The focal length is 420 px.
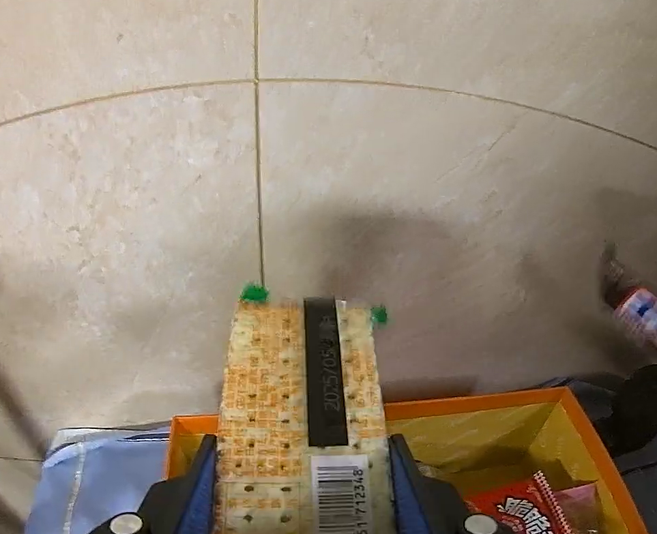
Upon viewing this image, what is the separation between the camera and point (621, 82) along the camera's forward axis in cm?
26.1

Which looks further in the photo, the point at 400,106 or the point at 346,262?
the point at 346,262

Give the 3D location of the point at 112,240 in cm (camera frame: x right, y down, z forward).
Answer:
(-15.8, -2.5, 28.3)

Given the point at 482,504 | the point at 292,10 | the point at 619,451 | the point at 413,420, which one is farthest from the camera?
the point at 619,451

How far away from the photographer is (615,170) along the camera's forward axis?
0.301 metres

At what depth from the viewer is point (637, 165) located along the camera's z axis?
11.82 inches

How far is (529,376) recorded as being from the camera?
0.417 m

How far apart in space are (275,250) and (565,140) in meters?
0.243

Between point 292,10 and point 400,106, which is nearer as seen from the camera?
point 292,10

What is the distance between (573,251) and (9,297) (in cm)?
50.1

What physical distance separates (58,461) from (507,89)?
52.1 cm

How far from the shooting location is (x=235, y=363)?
122mm

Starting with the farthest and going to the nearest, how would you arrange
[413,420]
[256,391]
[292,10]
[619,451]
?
[619,451] > [413,420] > [292,10] > [256,391]

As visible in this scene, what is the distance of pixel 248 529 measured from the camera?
8.6 centimetres

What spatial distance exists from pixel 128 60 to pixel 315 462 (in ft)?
0.831

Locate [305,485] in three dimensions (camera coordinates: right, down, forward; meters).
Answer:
(-0.005, 0.054, 0.095)

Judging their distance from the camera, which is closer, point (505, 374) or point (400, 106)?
point (400, 106)

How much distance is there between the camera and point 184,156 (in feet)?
0.863

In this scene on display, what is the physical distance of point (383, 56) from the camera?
0.808 ft

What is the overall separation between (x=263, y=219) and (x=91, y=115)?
0.143m

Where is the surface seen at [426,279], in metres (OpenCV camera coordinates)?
(0.080, 0.009, 0.337)

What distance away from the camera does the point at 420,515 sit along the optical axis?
7.7 cm

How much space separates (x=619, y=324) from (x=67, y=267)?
552 mm
